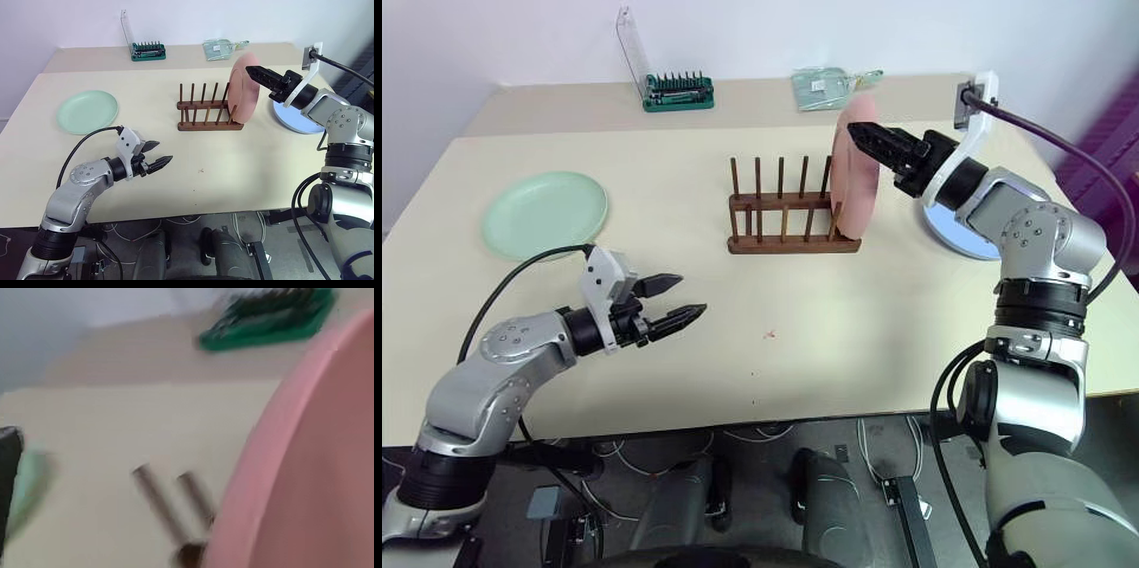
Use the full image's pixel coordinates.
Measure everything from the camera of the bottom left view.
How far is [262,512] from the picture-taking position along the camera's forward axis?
0.316 feet

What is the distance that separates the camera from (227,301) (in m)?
0.739

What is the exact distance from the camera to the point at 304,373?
104 mm

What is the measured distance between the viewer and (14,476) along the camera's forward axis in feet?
0.314

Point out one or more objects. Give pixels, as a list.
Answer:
- pink plate (367,529)

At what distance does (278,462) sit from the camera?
0.328ft

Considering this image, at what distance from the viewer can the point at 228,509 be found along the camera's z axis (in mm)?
100
